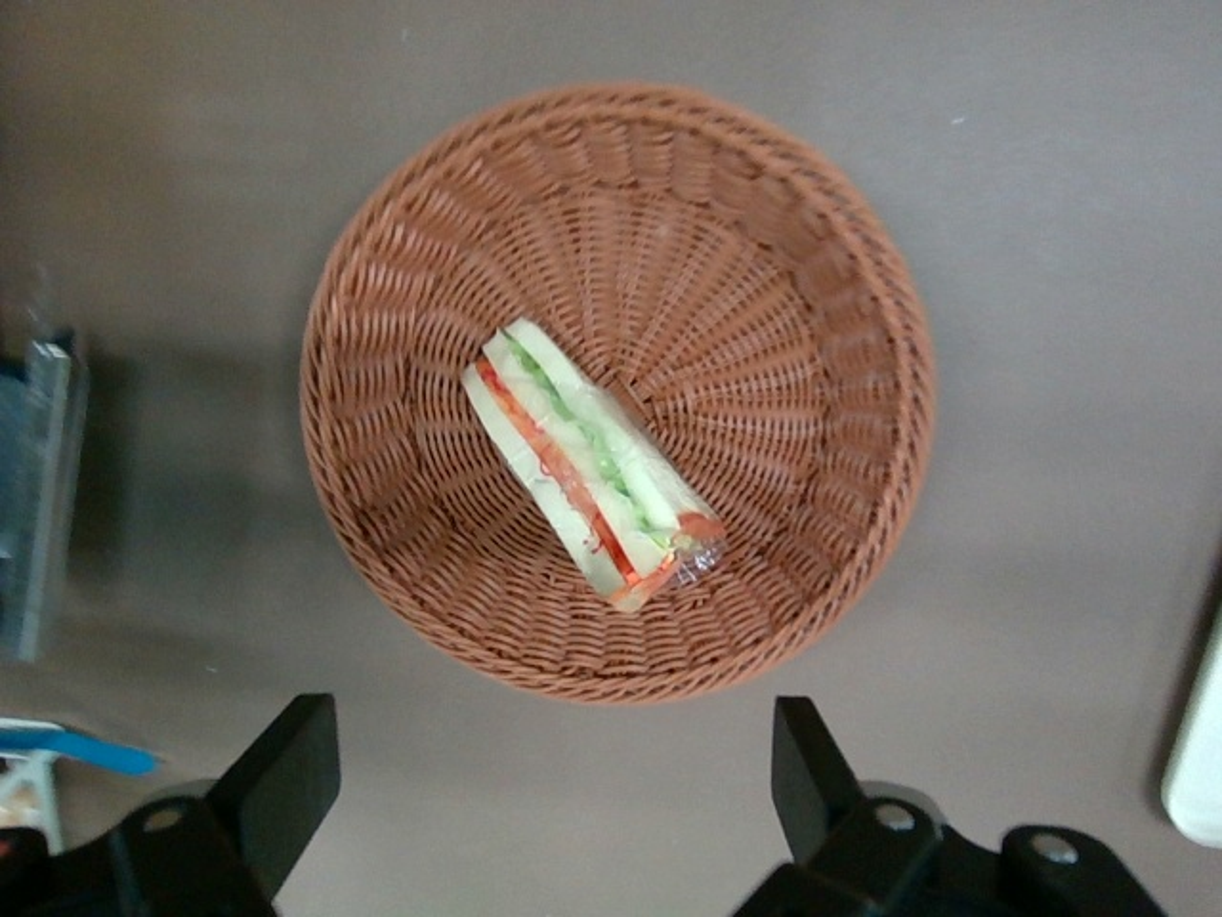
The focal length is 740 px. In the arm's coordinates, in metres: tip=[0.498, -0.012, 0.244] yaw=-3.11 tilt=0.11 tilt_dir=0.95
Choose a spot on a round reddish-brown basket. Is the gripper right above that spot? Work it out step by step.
Round reddish-brown basket: pixel (802, 289)
Going straight down, the gripper lands at: (605, 516)
Offset right in the picture ≈ 0.091 m
Offset up in the picture ≈ 0.085 m
Picture right, in the arm's axes = (cos(yaw), sin(yaw)) = (cos(-3.11), sin(-3.11)) = (-1.000, -0.032)
Picture up, in the arm's axes = (-sin(yaw), cos(yaw)) = (0.032, -1.000)
Move = offset right × picture right + offset up × picture up = 0.091 × (-1.000, -0.032) + 0.085 × (0.032, -1.000) = (-0.088, -0.088) m
Target = tip + move = (0.498, -0.012) + (-0.088, -0.088) = (0.410, -0.100) m
Length of the move = √((-0.088)² + (-0.088)²) = 0.124 m
Lined up (within 0.02 m)? 0.124 ≥ 0.02, so no
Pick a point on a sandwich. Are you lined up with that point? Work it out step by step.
Sandwich: pixel (594, 467)
Going straight down, the gripper lands at: (605, 516)
Offset right in the picture ≈ -0.005 m
Offset up in the picture ≈ 0.016 m
Picture right, in the arm's axes = (cos(yaw), sin(yaw)) = (cos(-3.11), sin(-3.11)) = (-1.000, -0.032)
Picture up, in the arm's axes = (-sin(yaw), cos(yaw)) = (0.032, -1.000)
Move = offset right × picture right + offset up × picture up = -0.005 × (-1.000, -0.032) + 0.016 × (0.032, -1.000) = (0.006, -0.016) m
Target = tip + move = (0.498, -0.012) + (0.006, -0.016) = (0.504, -0.028) m
Length of the move = √(0.006² + (-0.016)²) = 0.017 m
Lined up (within 0.02 m)? 0.017 < 0.02, so yes
